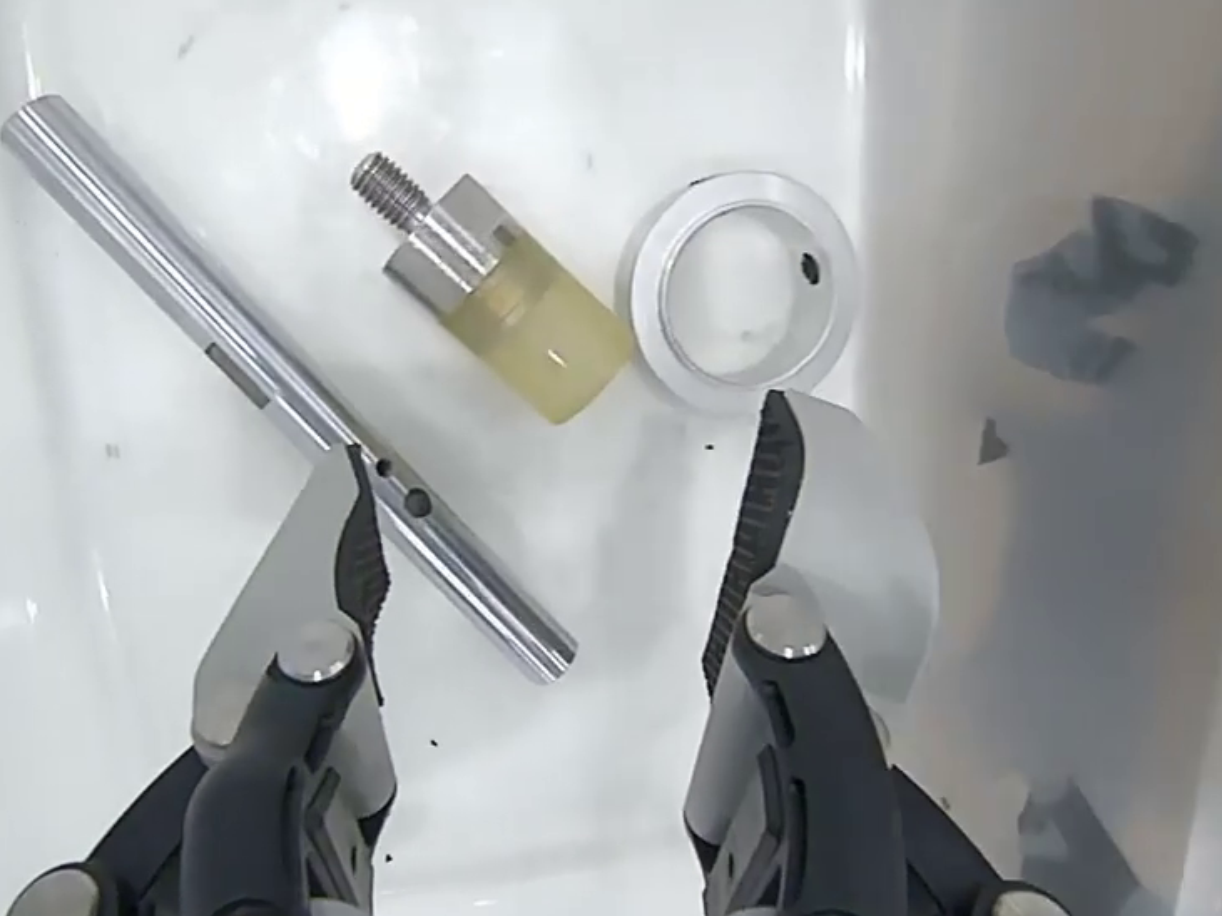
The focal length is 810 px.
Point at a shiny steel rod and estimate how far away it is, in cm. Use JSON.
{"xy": [76, 166], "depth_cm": 15.6}
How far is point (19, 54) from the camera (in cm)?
15.1
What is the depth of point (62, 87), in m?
0.15
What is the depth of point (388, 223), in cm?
16.5
